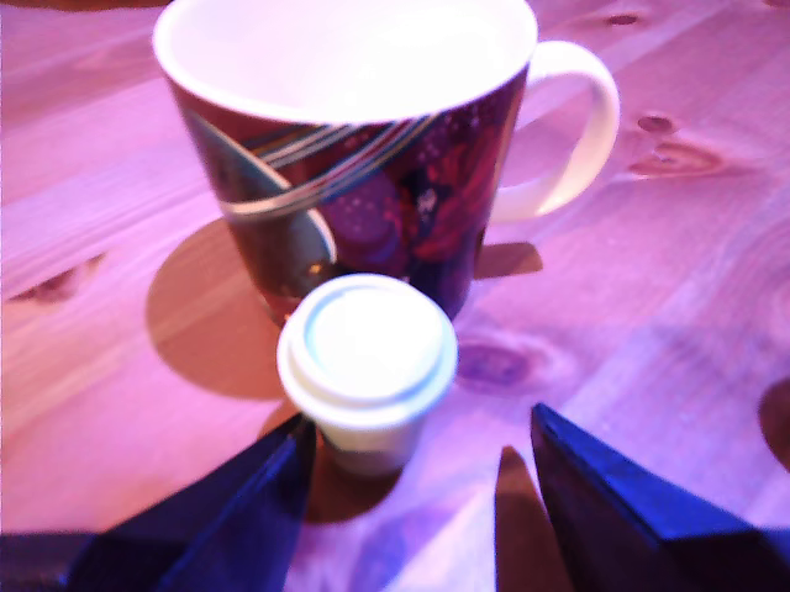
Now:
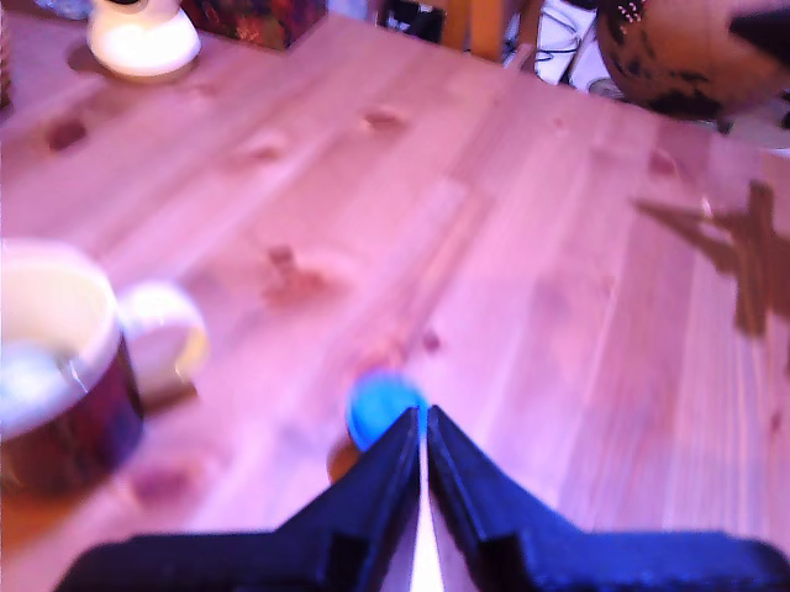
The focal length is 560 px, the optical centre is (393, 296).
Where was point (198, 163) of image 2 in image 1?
[542, 23]
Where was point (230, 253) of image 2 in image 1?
[585, 116]
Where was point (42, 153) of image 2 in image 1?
out of view
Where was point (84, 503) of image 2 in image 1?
hidden
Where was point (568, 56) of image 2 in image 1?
out of view
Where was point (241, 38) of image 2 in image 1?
out of view
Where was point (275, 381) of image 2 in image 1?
[659, 275]
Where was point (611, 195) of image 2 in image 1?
out of view
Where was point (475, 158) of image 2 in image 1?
out of view
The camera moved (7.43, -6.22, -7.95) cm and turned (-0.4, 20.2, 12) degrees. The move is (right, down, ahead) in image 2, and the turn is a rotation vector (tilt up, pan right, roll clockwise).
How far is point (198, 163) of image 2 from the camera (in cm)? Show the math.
Same point in image 1: (542, 23)
Lens distortion: small
Corrected for the turn = (542, 23) rotated by (0.4, -20.2, -12) degrees = (283, 17)
Disparity in y = 17 - 163 = -146 px
Pixels from centre = 17 - 296 = -279 px
Depth = (focal length × move down - pixels from centre × move ahead) / disparity = (560 × (-6.22) - (-279) × (-7.95)) / (-146) = (-3483.2 - 2218.05) / (-146) = -5701.25 / (-146) = 39.0 cm
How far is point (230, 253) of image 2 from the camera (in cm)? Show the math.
Same point in image 1: (585, 116)
Lens distortion: small
Corrected for the turn = (585, 116) rotated by (0.4, -20.2, -12) degrees = (342, 105)
Disparity in y = 105 - 253 = -148 px
Pixels from centre = 105 - 296 = -191 px
Depth = (focal length × move down - pixels from centre × move ahead) / disparity = (560 × (-6.22) - (-191) × (-7.95)) / (-148) = (-3483.2 - 1518.45) / (-148) = -5001.65 / (-148) = 33.8 cm
